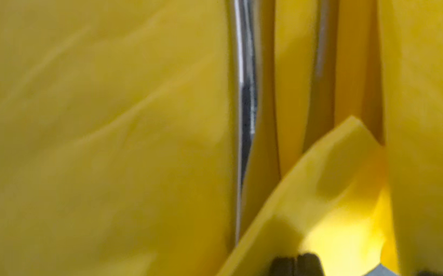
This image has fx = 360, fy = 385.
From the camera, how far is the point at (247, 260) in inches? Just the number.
3.5
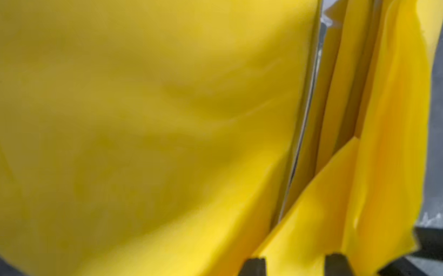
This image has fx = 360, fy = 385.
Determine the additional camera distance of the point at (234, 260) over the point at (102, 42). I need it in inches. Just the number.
1.6
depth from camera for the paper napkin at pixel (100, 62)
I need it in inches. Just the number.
3.8
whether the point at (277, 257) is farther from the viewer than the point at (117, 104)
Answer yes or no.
yes
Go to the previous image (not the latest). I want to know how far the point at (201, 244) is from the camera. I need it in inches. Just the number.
3.7
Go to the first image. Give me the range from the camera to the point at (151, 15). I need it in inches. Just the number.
2.8
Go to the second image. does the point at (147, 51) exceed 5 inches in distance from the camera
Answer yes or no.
no
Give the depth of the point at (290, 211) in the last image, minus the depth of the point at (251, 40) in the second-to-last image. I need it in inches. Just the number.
2.0
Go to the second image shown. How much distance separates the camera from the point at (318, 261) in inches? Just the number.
5.2
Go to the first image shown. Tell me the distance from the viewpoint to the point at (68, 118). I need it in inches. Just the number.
2.9
